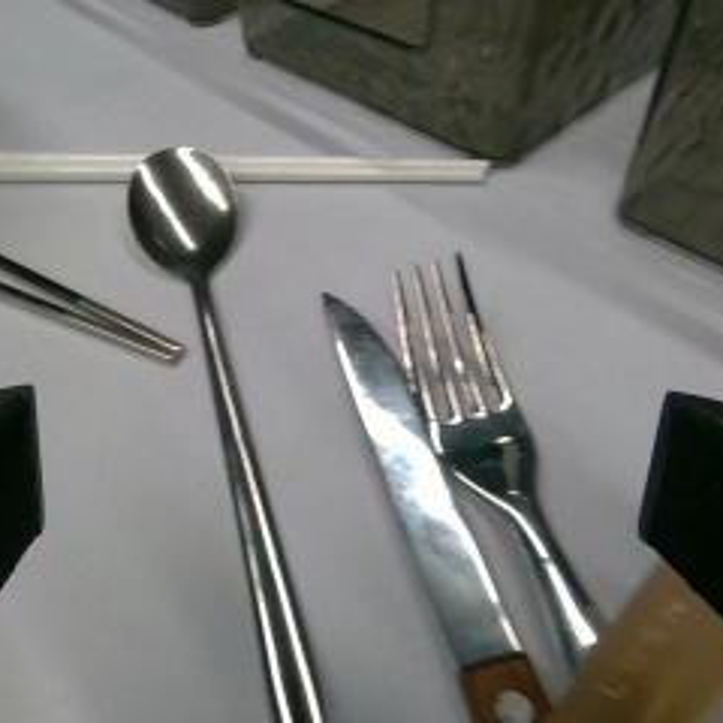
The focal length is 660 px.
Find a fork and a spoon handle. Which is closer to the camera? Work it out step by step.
Fork: at (453, 369), depth ≈ 17.1 cm
Spoon handle: at (284, 652), depth ≈ 13.0 cm
Compare the depths: 13.0 < 17.1
Closer to the camera: spoon handle
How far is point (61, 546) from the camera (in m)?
0.153
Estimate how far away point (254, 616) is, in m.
0.137
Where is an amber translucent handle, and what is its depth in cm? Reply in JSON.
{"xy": [501, 688], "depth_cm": 11.7}
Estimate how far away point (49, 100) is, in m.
0.300
